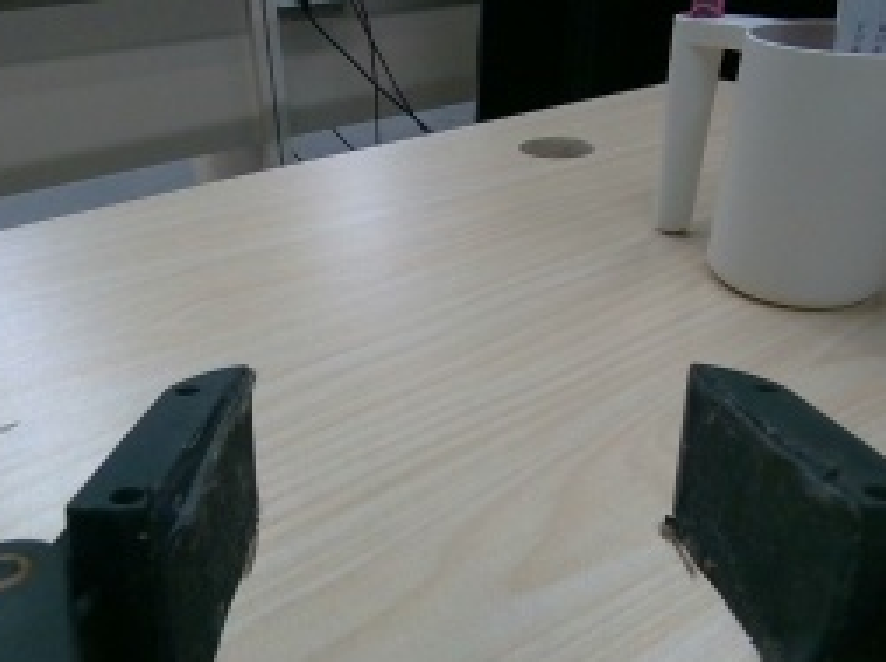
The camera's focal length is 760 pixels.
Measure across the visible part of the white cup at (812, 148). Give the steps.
True size ≈ 11.6 cm
Edges: (800, 307), (823, 24)
Size in the image = √((823 - 800)² + (307 - 24)²) = 284 px
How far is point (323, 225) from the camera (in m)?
0.397
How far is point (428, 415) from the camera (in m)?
0.250
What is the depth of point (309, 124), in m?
1.648
